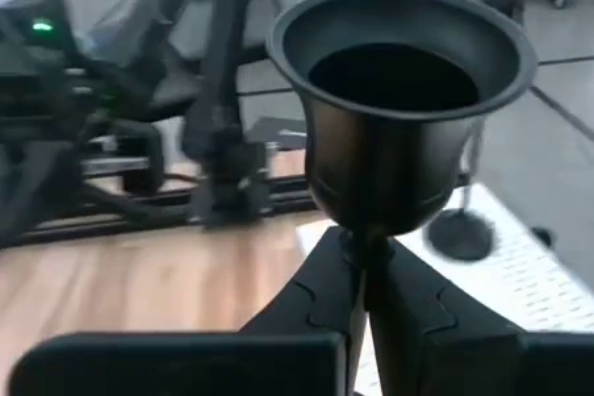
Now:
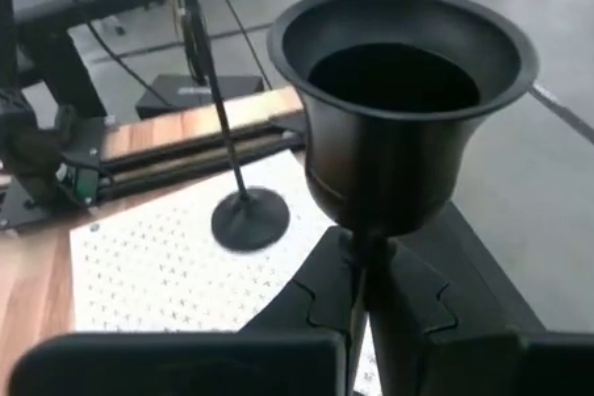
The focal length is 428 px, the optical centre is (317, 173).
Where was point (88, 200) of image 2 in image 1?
[265, 210]
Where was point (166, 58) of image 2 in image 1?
[261, 102]
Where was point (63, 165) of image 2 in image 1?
[246, 177]
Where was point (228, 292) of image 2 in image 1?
hidden
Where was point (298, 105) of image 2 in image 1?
hidden
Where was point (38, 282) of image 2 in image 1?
[224, 273]
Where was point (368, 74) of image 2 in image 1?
moved
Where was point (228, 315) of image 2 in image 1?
hidden
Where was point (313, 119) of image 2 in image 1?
moved
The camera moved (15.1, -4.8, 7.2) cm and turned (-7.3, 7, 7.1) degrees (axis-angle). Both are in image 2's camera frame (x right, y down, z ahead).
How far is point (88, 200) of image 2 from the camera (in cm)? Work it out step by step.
Same point in image 1: (265, 210)
Lens distortion: small
With the camera's turn undone = (265, 210) rotated by (7.3, -7, -7.1) degrees = (213, 165)
Disparity in x = 213 − 88 = 125 px
Pixels from centre = 213 − 317 = -104 px
Depth = (focal length × move right − pixels from centre × move ahead) ÷ disparity = (428 × 15.1 − (-104) × 7.2) ÷ 125 = (6462.8 − (-748.8)) ÷ 125 = 7211.6 ÷ 125 = 57.7 cm
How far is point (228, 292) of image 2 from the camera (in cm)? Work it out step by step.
Same point in image 1: hidden, so can't triangulate
Depth ≈ 32.6 cm
